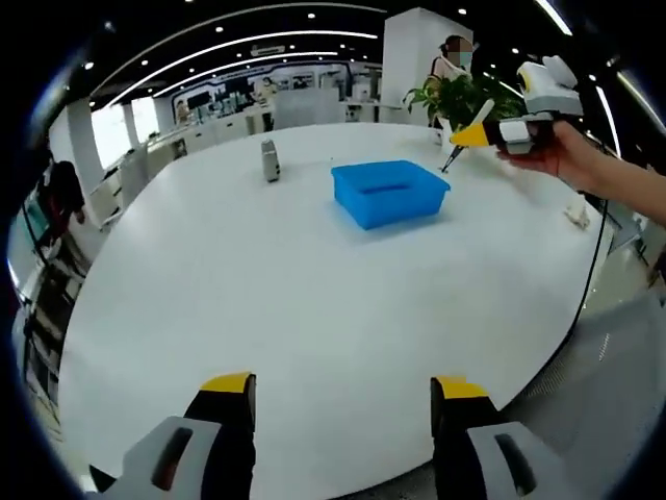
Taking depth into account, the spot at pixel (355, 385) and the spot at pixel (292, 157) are 56.2 centimeters apart.
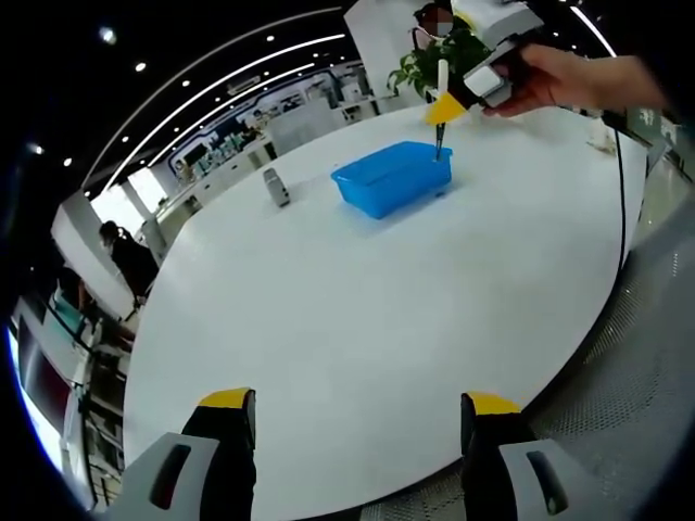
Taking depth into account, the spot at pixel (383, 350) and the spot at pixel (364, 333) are 2.5 centimeters apart.
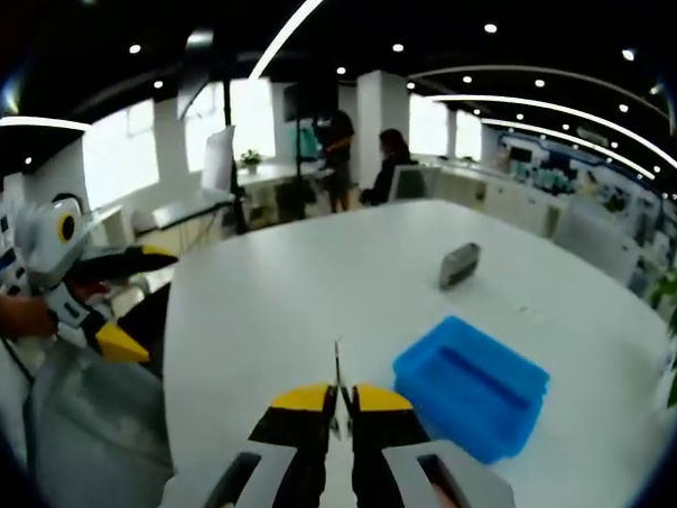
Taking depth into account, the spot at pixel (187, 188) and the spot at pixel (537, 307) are 455.3 centimeters apart.
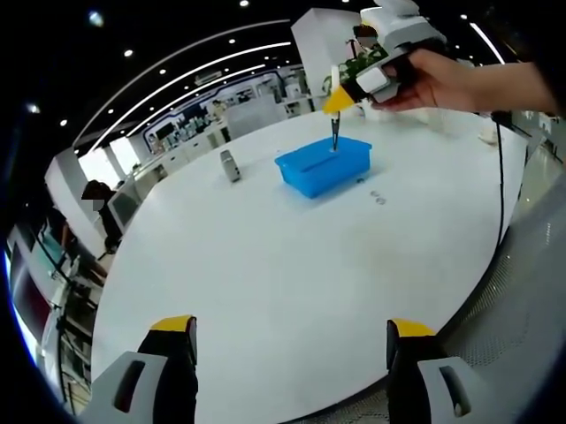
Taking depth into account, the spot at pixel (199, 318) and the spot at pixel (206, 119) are 584.1 centimeters apart.
